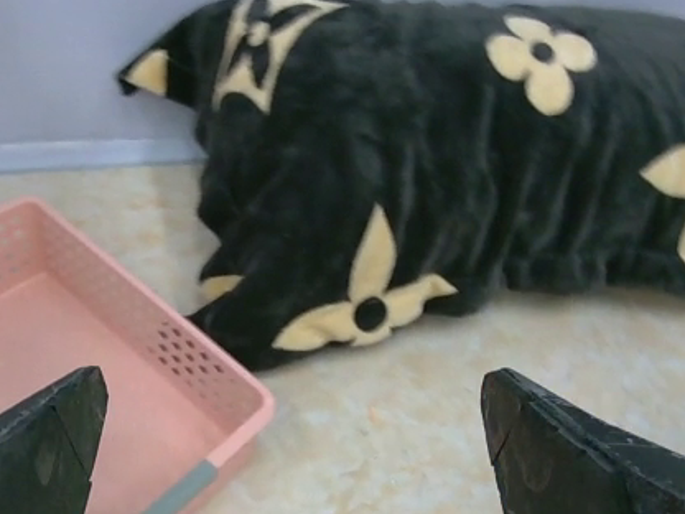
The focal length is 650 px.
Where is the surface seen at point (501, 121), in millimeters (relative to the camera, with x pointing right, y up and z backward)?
(126, 108, -534)

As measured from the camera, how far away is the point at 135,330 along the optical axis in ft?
1.652

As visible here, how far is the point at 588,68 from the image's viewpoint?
1.866 feet

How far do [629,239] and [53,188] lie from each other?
56.8 cm

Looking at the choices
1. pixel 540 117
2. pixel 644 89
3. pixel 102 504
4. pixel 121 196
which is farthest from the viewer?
pixel 121 196

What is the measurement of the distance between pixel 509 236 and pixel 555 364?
0.134 meters

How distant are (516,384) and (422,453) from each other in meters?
0.400

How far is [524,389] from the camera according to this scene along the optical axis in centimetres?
12.4

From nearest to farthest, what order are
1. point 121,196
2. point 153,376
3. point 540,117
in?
point 153,376
point 540,117
point 121,196

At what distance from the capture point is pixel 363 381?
54.7 centimetres

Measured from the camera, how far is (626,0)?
806 mm

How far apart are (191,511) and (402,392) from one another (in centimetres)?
20.1

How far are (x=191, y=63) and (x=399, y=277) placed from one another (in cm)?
30.6

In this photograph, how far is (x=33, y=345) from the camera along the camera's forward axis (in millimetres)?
509

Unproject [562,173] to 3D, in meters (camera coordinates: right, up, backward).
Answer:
(0.181, 0.068, -0.554)

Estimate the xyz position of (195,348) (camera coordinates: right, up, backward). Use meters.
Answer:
(-0.106, -0.066, -0.454)

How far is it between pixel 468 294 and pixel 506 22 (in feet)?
0.790

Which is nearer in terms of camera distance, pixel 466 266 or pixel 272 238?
pixel 272 238

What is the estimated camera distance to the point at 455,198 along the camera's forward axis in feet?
1.711

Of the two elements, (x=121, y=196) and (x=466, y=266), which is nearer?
(x=466, y=266)

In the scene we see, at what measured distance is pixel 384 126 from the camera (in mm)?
506

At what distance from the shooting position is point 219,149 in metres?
0.569

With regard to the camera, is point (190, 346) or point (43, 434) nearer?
point (43, 434)
